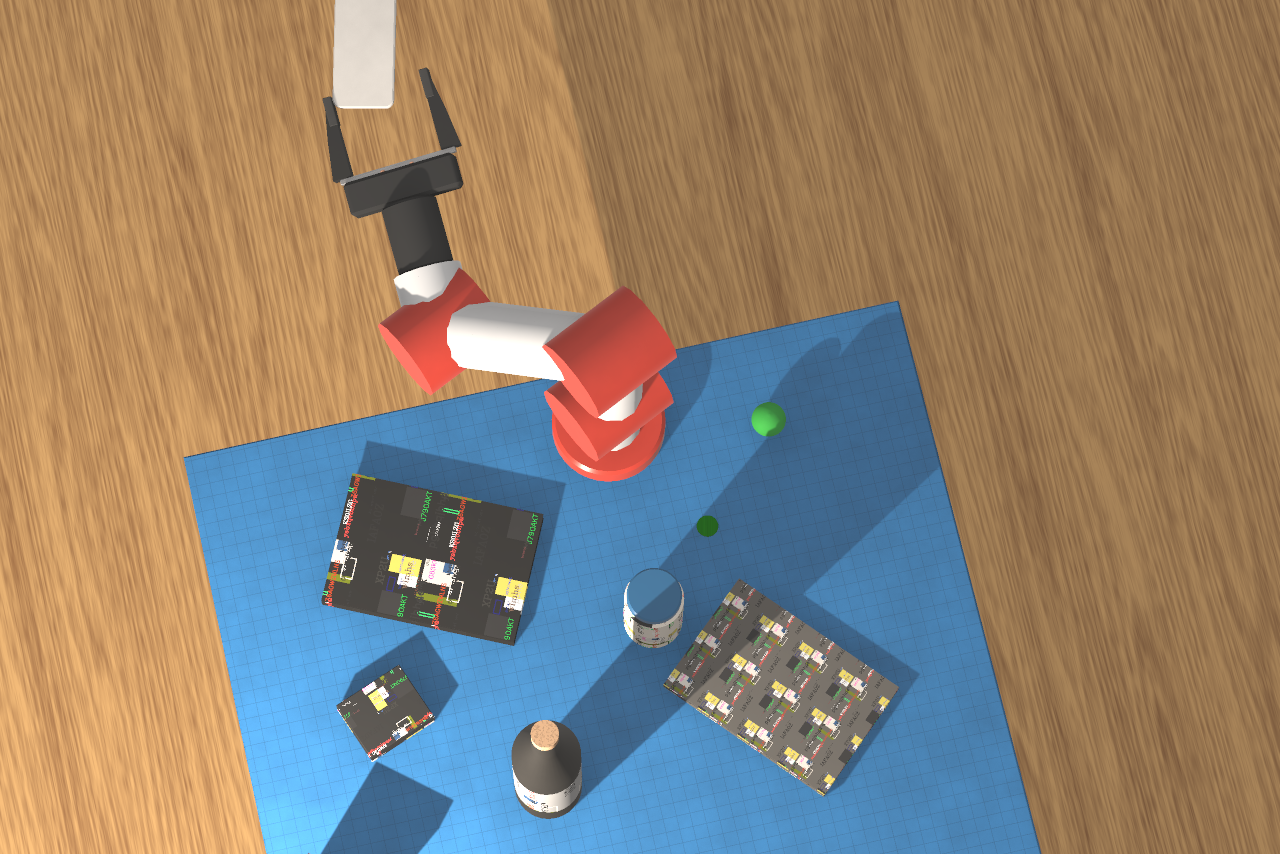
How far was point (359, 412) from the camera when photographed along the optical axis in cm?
574.2

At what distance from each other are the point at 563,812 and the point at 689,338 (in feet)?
4.057

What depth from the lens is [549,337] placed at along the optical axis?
4.515 meters

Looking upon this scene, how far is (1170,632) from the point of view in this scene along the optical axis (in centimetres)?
566.9

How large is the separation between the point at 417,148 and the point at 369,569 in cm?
122.6

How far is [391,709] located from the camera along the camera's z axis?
4701 mm

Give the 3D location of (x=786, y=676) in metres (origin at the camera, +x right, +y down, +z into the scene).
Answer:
(0.166, 0.283, 4.731)

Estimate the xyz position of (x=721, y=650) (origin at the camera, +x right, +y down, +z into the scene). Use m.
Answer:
(0.093, 0.254, 4.738)

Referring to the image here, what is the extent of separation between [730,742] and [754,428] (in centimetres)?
36.5

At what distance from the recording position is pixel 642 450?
4.776 meters

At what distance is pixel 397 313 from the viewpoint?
4.613 meters

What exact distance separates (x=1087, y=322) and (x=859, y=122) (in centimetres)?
42.9

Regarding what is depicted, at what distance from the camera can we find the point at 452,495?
4.775m

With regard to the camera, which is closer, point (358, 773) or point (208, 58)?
point (358, 773)

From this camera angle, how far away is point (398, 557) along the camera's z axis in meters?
4.755

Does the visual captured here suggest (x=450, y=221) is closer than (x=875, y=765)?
No

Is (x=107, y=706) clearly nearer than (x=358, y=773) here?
No
